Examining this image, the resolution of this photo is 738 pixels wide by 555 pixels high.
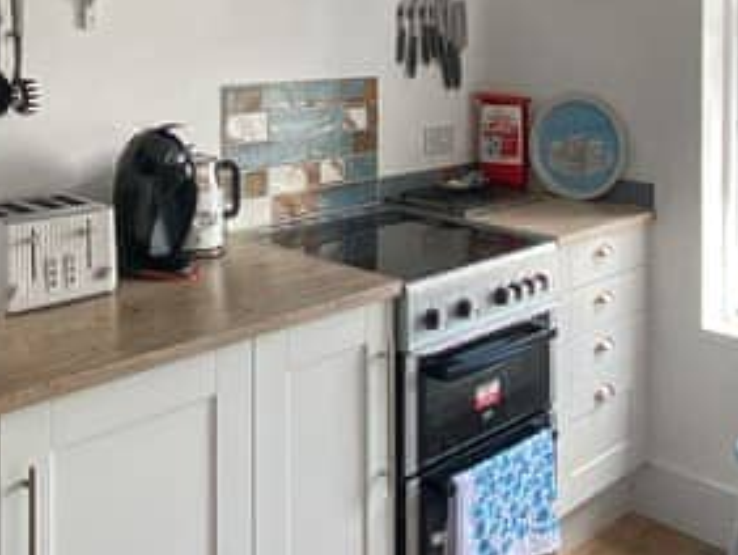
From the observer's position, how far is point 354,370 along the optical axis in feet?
6.76

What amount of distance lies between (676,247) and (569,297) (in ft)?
1.54

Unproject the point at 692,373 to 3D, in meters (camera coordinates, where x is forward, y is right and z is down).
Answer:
(3.02, 0.91, 0.26)

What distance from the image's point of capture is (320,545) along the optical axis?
2.05m

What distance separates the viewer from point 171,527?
1.75 meters

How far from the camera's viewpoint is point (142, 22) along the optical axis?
226 cm

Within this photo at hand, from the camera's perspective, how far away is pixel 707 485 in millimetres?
3036

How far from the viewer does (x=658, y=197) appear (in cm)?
299

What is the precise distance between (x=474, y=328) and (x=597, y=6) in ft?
4.06

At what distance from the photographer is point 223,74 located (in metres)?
2.48

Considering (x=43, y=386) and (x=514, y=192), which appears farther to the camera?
(x=514, y=192)

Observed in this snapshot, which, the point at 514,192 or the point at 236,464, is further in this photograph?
the point at 514,192

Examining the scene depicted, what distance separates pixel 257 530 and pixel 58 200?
762 millimetres

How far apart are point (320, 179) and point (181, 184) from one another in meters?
0.73

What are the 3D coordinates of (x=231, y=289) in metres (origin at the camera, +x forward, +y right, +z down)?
(2.02, -0.28, 0.02)

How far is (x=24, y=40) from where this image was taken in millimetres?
2041

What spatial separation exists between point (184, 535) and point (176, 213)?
67cm

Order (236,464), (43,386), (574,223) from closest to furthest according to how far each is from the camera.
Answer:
(43,386) → (236,464) → (574,223)

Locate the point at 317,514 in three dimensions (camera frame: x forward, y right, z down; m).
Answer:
(2.04, -0.11, 0.47)

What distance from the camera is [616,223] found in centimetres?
282

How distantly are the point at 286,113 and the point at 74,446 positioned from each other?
4.32ft

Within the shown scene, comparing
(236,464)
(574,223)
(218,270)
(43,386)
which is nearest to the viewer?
(43,386)

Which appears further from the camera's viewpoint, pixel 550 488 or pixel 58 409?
pixel 550 488
